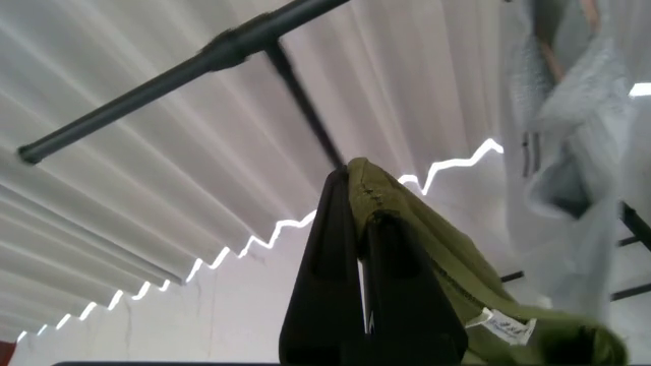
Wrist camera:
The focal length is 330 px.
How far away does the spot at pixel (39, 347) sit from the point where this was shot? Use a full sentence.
The estimated depth of the spot at pixel (39, 347) from the camera is 1.76 m.
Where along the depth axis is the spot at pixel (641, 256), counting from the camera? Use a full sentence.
The spot at pixel (641, 256) lies at roughly 1.01 m from the camera.
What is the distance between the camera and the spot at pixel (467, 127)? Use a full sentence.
From the lens, the spot at pixel (467, 127) is about 1.33 m away.
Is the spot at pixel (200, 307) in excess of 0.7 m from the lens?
yep
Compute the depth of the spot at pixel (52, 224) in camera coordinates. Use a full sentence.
Seen from the camera, the spot at pixel (52, 224) lies at a depth of 1.28 m.
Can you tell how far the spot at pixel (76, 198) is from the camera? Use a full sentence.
Looking through the camera, the spot at pixel (76, 198) is about 1.23 m away.
